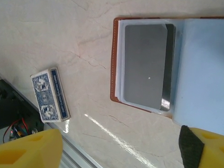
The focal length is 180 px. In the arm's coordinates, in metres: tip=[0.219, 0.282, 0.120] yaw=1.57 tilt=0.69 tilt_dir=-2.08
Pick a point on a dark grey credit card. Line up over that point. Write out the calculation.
Dark grey credit card: at (146, 67)
Where the gripper would land: (179, 95)
Gap right in the picture ~ -0.036 m
Gap up in the picture ~ 0.023 m
Picture right, in the arm's axes = (cos(yaw), sin(yaw)) = (cos(1.57), sin(1.57)) = (0.001, 1.000)
Picture up, in the arm's axes = (-sin(yaw), cos(yaw)) = (-1.000, 0.001)
Move = gap right * picture right + gap up * picture up = -0.036 * (0.001, 1.000) + 0.023 * (-1.000, 0.001) = (-0.023, -0.036) m
Goal = tip + move = (0.219, 0.282) + (-0.023, -0.036) = (0.196, 0.246) m
Distance to move = sqrt((-0.023)**2 + (-0.036)**2) = 0.043 m
Already lined up (within 0.02 m)? 0.043 >= 0.02, so no
